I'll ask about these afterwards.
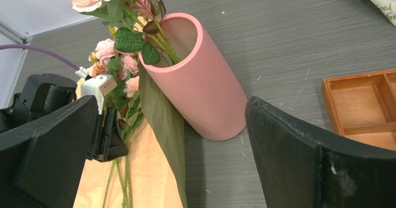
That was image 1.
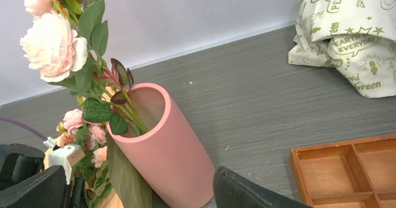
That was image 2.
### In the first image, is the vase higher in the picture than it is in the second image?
yes

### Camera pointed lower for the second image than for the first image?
no

